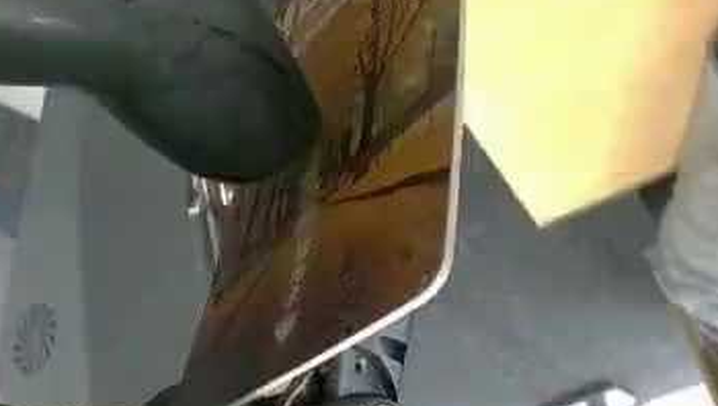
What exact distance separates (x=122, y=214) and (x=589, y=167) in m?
0.655

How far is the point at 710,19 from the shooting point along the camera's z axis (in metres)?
0.485

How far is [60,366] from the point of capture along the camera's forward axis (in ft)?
3.311

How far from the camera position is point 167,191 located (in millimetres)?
1126

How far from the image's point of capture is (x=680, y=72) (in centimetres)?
52.0

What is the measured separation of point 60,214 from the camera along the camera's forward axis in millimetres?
1052

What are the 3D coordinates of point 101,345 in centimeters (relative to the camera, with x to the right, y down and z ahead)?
(-29.7, 16.4, 99.4)

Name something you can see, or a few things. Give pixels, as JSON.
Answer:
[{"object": "brown card", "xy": [355, 136]}]

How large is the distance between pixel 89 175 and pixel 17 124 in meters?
0.411

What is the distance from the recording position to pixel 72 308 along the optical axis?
3.310ft

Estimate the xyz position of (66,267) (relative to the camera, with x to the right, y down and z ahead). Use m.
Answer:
(-0.348, 0.077, 1.028)

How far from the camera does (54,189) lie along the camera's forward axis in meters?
1.067

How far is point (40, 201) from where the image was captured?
1.078 m
